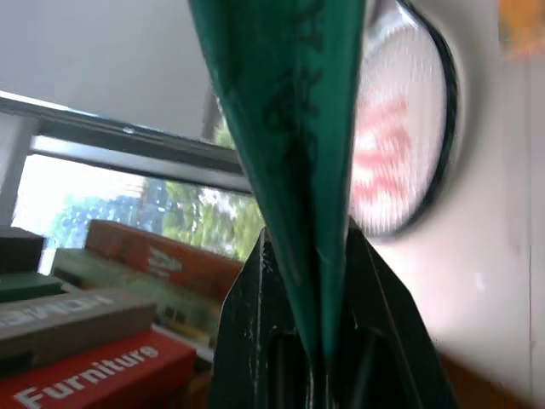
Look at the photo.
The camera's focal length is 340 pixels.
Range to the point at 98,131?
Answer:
76.6 centimetres.
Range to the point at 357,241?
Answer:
7.4 centimetres.
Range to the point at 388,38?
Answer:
45.5 centimetres.
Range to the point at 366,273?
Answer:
6.7 centimetres.
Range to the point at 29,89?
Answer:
71.9 centimetres.
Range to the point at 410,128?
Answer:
40.3 centimetres.
